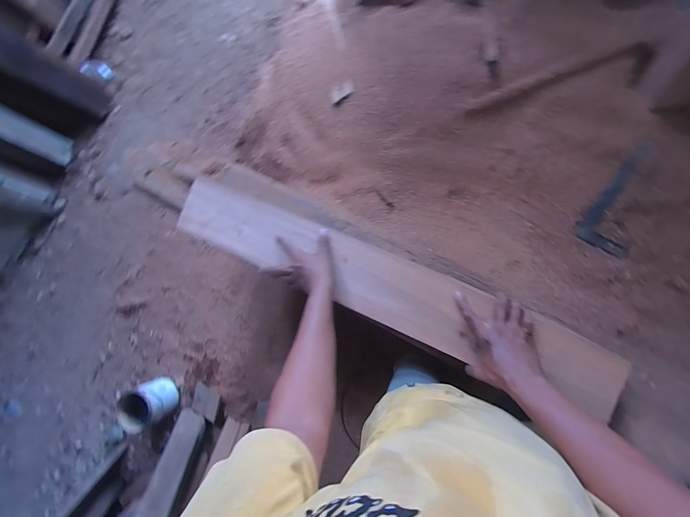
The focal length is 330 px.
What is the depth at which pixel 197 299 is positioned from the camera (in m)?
1.512

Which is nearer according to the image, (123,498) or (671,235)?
(671,235)

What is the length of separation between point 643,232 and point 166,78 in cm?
199.6

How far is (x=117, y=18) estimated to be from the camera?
5.252 ft

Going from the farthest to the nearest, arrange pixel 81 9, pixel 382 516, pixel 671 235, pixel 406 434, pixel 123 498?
pixel 81 9
pixel 123 498
pixel 671 235
pixel 406 434
pixel 382 516

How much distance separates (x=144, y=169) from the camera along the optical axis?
88.6 cm

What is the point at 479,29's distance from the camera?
2.574ft

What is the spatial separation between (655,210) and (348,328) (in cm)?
97.0

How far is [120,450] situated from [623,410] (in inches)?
71.90

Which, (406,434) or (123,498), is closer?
(406,434)

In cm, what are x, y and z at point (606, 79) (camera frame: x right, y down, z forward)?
(58.7, -40.2, 73.1)

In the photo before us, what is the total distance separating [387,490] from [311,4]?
161.8cm

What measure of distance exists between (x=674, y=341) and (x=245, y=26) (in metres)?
1.898

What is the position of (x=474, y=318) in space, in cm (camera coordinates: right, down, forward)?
(23.3, 10.8, 58.4)

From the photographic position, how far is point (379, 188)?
2.907 feet

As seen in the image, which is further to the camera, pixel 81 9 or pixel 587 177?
pixel 81 9

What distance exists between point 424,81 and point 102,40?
169.9 cm

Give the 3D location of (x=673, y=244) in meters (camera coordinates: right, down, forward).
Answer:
(0.711, -0.030, 0.703)

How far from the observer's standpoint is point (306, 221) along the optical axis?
729 millimetres

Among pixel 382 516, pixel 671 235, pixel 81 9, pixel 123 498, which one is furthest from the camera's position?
pixel 81 9

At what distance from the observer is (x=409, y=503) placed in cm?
24.0

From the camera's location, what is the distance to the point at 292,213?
0.747 metres

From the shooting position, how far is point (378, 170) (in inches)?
35.17
